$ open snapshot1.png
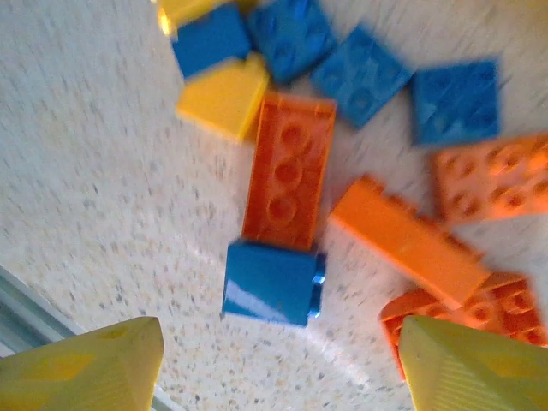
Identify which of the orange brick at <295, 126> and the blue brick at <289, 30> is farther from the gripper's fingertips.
blue brick

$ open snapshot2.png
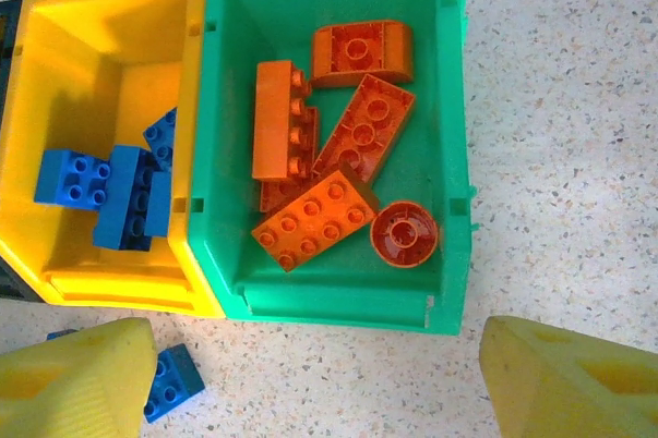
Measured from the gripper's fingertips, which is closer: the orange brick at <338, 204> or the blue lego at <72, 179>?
orange brick

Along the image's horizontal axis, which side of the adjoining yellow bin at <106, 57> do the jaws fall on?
right

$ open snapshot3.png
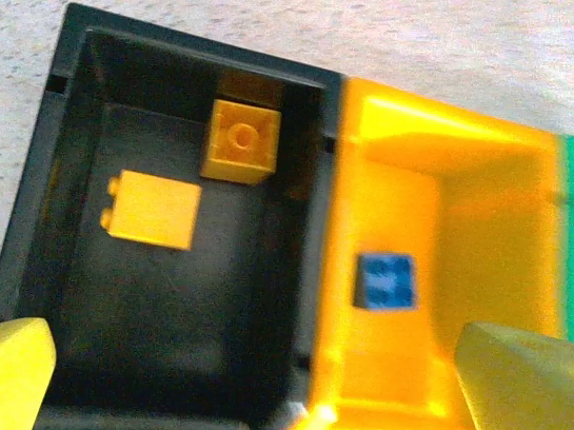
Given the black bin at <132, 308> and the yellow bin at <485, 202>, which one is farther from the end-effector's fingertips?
yellow bin

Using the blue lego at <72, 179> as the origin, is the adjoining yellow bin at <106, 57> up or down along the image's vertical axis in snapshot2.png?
up

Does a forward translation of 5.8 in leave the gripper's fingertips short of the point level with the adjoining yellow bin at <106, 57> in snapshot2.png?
Yep.

